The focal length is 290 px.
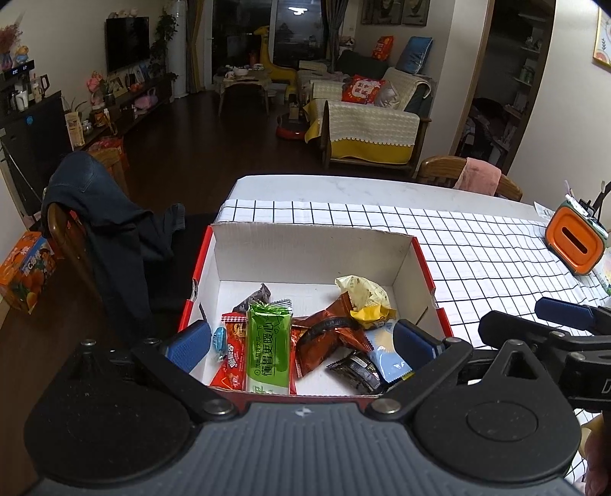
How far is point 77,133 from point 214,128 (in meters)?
1.450

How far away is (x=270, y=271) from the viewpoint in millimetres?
419

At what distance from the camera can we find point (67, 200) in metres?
0.521

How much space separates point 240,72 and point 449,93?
2396 millimetres

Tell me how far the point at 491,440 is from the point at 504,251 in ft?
2.211

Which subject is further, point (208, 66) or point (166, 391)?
point (208, 66)

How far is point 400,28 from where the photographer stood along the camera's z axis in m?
2.095

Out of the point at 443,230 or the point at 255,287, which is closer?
the point at 255,287

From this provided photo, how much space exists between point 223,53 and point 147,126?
6.693ft

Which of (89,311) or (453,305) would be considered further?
(89,311)

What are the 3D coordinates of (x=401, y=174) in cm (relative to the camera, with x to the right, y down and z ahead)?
(80.5, -65.1, 216.1)

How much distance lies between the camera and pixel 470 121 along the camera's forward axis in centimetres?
284.3

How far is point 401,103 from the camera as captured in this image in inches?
74.52

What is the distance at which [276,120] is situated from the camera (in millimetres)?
2940

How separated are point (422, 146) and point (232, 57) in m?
3.564

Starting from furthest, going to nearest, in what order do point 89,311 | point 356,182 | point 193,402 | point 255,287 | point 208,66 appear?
point 208,66 > point 89,311 > point 356,182 > point 255,287 > point 193,402

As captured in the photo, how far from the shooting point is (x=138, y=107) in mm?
2687

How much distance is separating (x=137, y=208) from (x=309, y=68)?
13.980ft

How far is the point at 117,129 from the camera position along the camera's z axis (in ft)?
7.203

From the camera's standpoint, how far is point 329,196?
62.3 cm

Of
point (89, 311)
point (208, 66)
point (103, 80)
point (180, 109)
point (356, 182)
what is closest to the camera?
point (356, 182)

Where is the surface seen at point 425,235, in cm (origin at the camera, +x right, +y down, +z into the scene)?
(25.7, -3.9, 55.7)

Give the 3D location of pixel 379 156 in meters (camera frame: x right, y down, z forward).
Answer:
(0.591, -0.747, 2.036)
